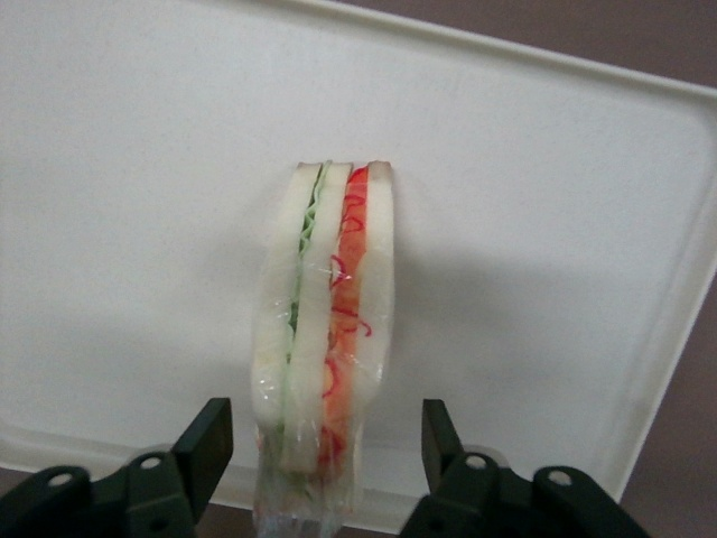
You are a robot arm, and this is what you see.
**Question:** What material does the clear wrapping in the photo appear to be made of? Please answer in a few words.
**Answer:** Thin transparent plastic film

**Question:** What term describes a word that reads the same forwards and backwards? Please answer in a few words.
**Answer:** It is a palindrome

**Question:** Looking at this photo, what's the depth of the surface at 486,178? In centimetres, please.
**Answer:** About 21.2 cm

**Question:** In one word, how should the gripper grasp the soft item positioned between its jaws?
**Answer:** Gently

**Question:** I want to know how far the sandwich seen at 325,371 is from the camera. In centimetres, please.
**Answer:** About 13.8 cm

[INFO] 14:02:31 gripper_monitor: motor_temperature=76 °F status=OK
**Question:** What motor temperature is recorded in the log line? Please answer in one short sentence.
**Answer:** The recorded motor temperature is 76 °F.

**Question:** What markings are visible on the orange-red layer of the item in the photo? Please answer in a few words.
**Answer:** Thin, curly red lines

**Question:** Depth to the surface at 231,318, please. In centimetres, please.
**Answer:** About 23.1 cm

